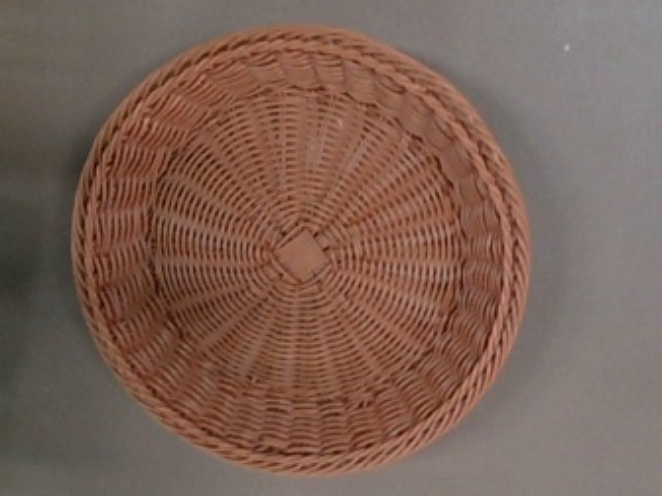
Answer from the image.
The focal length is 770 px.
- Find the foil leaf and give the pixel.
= Not in frame
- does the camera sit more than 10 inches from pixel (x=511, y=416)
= Yes
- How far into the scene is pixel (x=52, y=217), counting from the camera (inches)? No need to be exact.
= 22
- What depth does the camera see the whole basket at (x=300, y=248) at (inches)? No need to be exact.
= 21
